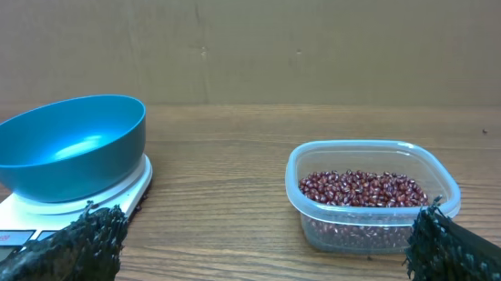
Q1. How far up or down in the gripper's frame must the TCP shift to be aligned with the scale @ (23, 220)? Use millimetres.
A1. down 162 mm

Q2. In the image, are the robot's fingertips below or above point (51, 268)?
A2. above

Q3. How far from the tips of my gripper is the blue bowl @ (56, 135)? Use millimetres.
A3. 413 mm

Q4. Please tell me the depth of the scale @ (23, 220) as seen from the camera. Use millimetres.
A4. 314 mm

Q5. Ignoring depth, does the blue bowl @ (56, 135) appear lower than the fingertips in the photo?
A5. no

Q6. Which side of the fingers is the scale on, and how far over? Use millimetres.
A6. left 267 mm

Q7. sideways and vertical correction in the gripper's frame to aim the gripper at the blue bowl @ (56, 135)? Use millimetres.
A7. left 289 mm, then down 116 mm

